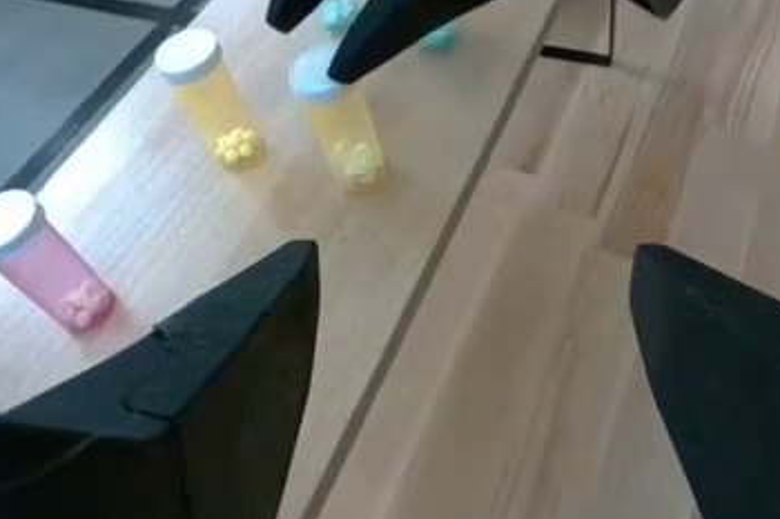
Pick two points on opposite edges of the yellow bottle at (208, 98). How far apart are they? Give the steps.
True size ≈ 6.8 cm
Edge pixels: (176, 34), (242, 166)
Size in the image = √((242 - 176)² + (166 - 34)²) = 148 px
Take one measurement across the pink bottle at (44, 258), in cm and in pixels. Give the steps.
True size ≈ 2.3 cm
Edge pixels: (16, 287), (64, 239)
Size in the image = √((64 - 16)² + (287 - 239)²) = 68 px
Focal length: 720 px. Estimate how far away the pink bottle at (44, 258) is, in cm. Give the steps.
Depth = focal length · true size / size in the image = 720 · 2.3 / 68 = 24.4 cm
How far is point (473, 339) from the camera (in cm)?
41.4
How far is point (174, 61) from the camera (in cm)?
29.2
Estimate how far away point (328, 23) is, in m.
0.380
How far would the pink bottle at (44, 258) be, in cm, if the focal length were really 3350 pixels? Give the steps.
Depth = focal length · true size / size in the image = 3350 · 2.3 / 68 = 113.3 cm
